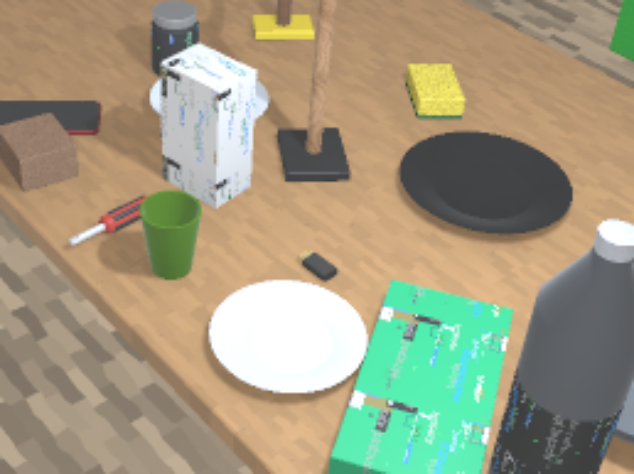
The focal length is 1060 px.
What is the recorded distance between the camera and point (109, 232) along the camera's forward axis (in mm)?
1210

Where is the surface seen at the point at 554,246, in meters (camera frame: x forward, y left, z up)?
(1.270, -0.277, -0.011)

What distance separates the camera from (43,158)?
1.253m

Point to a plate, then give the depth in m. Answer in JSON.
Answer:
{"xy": [485, 182], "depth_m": 1.351}

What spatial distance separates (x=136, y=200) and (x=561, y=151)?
0.573 m

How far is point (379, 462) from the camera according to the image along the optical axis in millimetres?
966

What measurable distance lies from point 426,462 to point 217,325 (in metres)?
0.264

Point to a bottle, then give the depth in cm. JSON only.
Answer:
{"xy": [568, 386], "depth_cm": 83.6}

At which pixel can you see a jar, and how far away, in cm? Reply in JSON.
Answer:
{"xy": [173, 30], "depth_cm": 143.9}

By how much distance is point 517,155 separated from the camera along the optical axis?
54.67 inches

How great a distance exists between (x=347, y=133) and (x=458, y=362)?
44.8 centimetres

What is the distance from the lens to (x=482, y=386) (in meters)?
1.048

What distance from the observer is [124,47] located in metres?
1.551

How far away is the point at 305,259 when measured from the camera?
47.14 inches

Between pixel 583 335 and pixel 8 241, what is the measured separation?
78.27 inches

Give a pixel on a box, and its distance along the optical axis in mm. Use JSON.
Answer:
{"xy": [423, 399], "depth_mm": 1029}

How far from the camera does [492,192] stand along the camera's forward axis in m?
1.336

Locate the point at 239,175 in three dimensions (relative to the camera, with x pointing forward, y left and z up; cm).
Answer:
(128.0, 9.4, 7.5)
